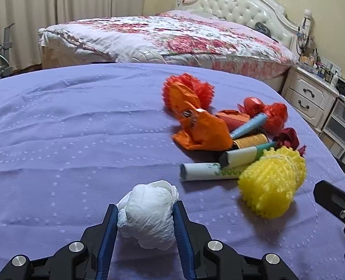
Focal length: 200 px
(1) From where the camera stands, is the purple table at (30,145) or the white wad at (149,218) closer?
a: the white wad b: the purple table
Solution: a
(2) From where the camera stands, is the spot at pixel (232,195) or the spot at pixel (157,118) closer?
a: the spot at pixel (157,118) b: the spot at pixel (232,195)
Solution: b
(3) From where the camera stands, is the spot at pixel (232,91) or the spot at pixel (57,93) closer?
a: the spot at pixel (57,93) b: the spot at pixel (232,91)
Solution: a
